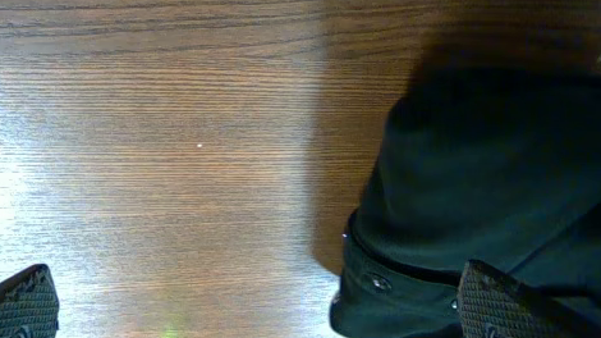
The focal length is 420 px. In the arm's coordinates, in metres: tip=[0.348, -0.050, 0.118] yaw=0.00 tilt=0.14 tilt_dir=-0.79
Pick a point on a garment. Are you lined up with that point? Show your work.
Garment: pixel (519, 182)
Spot straight below the gripper: (233, 67)
Gap right in the picture ≈ 0.112 m
Gap up in the picture ≈ -0.023 m
Picture right, in the arm's axes = (cos(yaw), sin(yaw)) = (cos(0.00), sin(0.00)) = (1.000, 0.000)
Picture up, in the arm's axes = (-sin(yaw), cos(yaw)) = (0.000, 1.000)
Move = gap right * picture right + gap up * picture up = 0.112 * (1.000, 0.000) + (-0.023) * (0.000, 1.000) = (0.112, -0.023) m
Goal = tip + move = (0.348, -0.050) + (0.112, -0.023) = (0.460, -0.073) m
Length of the move = sqrt(0.112^2 + (-0.023)^2) = 0.114 m
Lined up (within 0.02 m)? 0.114 >= 0.02, so no
